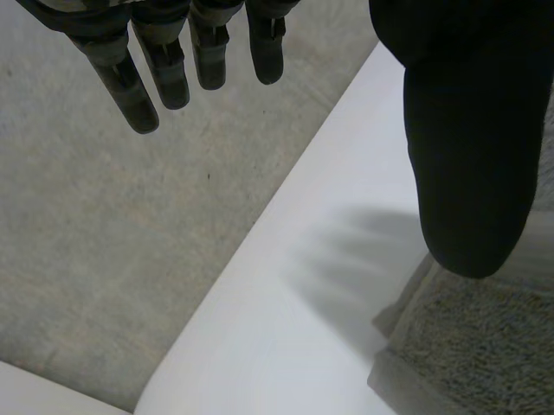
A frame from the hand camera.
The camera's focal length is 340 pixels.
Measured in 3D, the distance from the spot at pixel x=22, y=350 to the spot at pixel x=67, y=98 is 346 millimeters.
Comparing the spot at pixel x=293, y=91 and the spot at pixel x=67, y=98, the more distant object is the spot at pixel x=293, y=91.
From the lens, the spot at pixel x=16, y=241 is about 441 millimeters away.
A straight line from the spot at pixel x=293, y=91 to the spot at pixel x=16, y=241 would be 440 millimeters long.
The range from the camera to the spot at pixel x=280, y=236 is 413 millimeters.
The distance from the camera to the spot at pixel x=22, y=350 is 457 millimeters.
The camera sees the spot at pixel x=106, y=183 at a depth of 466 millimeters.
